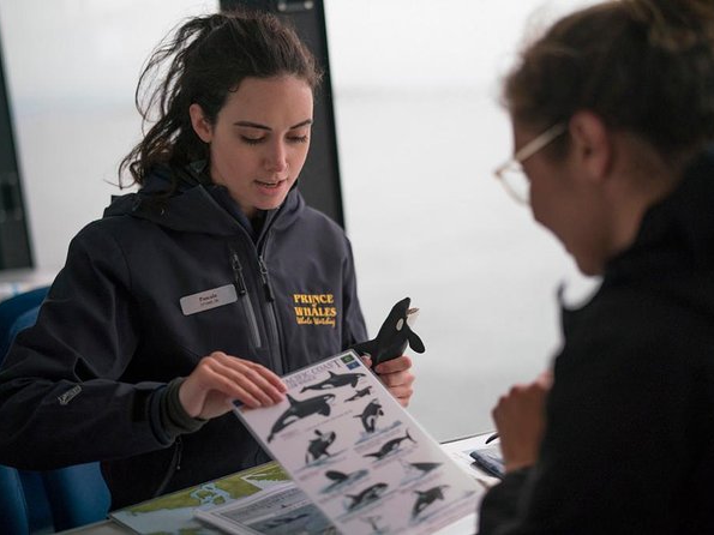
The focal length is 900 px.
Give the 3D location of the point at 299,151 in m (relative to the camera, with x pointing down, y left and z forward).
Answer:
(-0.21, 0.11, 1.67)

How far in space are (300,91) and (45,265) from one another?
4115 mm

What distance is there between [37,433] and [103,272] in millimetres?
297

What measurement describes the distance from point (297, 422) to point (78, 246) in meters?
0.58

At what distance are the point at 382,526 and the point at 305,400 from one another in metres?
0.22

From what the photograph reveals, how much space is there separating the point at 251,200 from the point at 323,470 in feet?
2.08

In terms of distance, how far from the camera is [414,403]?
4.29 m

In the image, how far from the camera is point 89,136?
5.04m

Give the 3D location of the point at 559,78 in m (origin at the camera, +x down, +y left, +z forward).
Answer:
(-0.19, -0.20, 0.89)

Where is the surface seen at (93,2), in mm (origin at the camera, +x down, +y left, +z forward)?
(-1481, 1478, 5068)

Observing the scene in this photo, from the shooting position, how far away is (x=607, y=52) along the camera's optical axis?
87 cm

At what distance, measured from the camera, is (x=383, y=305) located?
4.43m

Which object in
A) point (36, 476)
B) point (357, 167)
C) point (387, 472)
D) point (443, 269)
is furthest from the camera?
point (443, 269)

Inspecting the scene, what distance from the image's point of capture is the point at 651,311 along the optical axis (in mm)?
798

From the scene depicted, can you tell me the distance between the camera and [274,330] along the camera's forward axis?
170 cm

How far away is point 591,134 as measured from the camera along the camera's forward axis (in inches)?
34.1

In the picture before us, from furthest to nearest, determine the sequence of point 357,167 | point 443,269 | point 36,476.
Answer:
point 443,269 → point 357,167 → point 36,476

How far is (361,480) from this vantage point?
4.04ft

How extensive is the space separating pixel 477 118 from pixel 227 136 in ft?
9.43

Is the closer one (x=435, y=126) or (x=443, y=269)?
(x=435, y=126)

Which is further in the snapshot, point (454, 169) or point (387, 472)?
point (454, 169)

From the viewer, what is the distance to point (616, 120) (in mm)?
858
